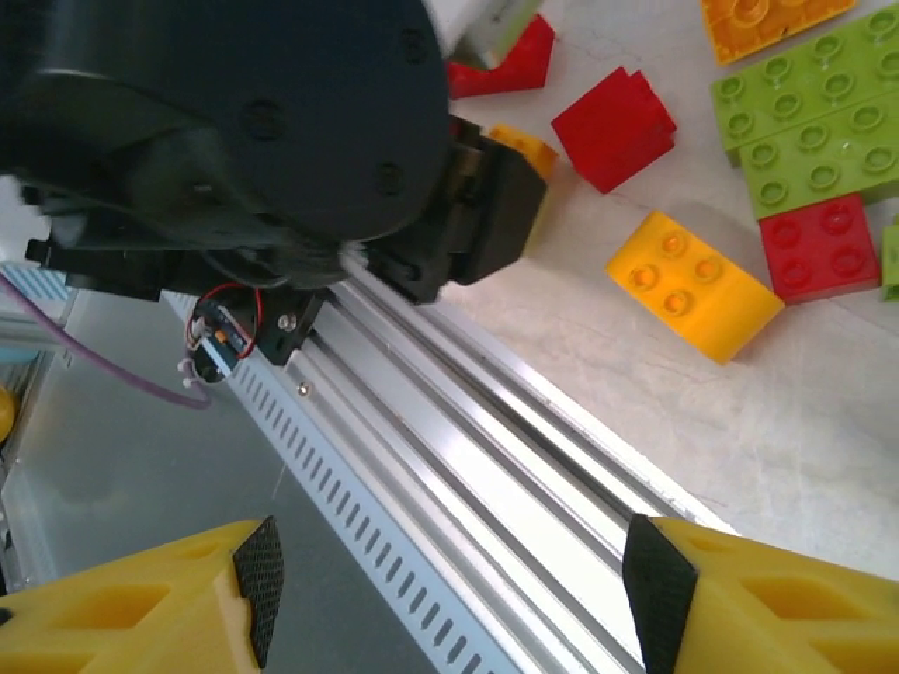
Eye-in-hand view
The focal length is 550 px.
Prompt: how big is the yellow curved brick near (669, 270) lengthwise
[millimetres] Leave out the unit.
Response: 59

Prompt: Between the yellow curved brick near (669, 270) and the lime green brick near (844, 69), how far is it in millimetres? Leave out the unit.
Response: 94

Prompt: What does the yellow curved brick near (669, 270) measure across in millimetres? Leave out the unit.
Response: 31

